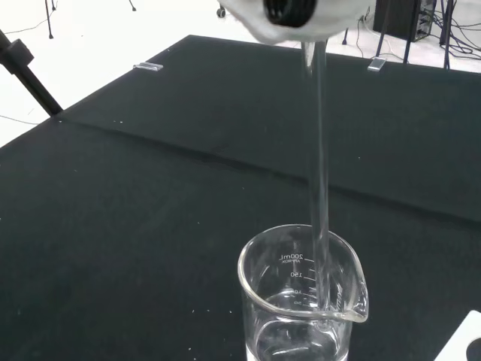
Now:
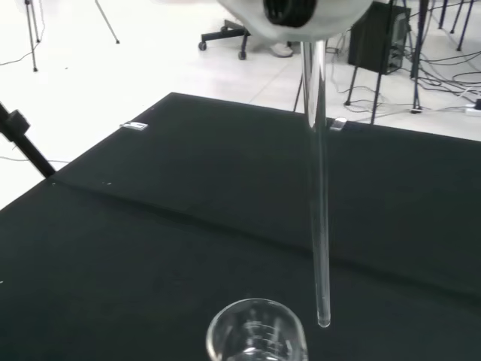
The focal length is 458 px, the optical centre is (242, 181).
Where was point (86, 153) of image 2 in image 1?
[95, 92]
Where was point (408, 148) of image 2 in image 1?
[459, 87]
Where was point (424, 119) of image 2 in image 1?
hidden
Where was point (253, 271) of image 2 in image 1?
[284, 212]
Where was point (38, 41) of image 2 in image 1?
[54, 9]
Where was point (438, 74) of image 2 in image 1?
[470, 41]
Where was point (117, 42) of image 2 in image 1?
[133, 9]
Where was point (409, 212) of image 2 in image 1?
[466, 152]
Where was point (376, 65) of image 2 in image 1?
[405, 30]
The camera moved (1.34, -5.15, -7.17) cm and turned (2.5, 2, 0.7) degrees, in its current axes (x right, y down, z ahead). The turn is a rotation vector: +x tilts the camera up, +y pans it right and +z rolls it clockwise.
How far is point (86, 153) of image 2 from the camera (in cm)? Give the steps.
In image 1: (95, 92)
Lens distortion: small
Without the rotation = (95, 92) rotated by (-2.5, -2, -0.7) degrees = (77, 114)
Parallax in y = 114 - 153 = -39 px
Pixels from centre = 114 - 181 = -67 px
Depth = (focal length × move down - pixels from centre × move ahead) / parallax = (458 × (-5.15) - (-67) × (-7.17)) / (-39) = (-2358.7 - 480.39) / (-39) = -2839.09 / (-39) = 72.8 cm
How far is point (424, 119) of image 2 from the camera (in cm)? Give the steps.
In image 1: hidden, so can't triangulate
Estimated depth ≈ 235.4 cm
